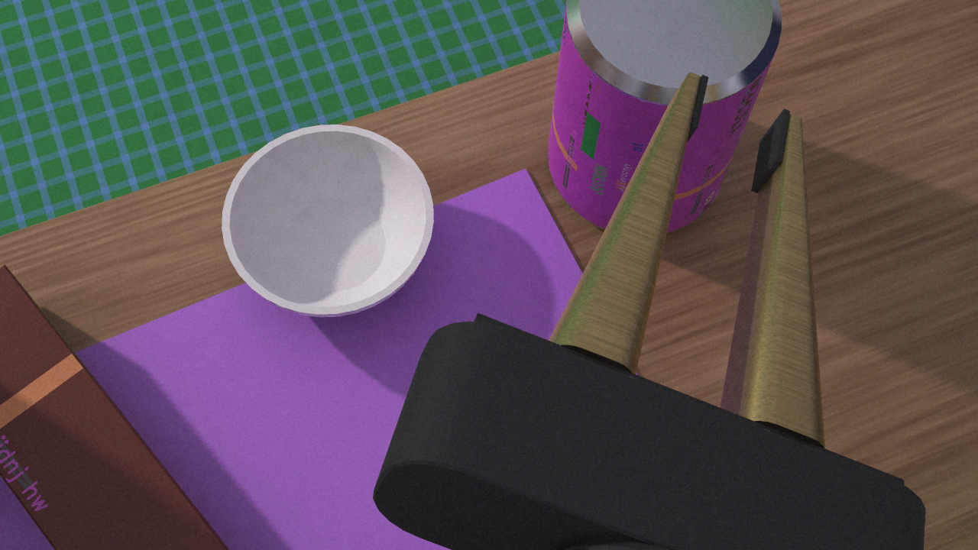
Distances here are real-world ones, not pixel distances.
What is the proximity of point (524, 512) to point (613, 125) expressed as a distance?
0.207 metres

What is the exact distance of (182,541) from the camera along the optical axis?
0.430 m

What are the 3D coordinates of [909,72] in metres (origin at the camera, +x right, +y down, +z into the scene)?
(0.183, -0.088, 0.553)

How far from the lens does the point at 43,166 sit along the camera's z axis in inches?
57.03

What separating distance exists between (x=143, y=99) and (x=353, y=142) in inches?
41.50

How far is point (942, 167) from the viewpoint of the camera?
53.5 cm

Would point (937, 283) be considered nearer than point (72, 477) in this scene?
No

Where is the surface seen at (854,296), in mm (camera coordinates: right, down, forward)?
(147, 8, 510)

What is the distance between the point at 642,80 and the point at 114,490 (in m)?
0.227

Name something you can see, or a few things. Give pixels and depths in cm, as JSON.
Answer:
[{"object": "can", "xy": [636, 86], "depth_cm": 42.1}]

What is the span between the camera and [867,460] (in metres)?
0.483

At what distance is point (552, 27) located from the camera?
60.54 inches

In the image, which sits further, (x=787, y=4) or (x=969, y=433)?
(x=787, y=4)

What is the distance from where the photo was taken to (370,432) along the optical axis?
0.482m

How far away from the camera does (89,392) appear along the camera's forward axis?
0.450 m

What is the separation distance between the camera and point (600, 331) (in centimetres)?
29.6

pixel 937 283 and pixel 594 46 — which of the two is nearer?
pixel 594 46

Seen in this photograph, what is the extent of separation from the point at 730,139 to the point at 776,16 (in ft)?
0.161
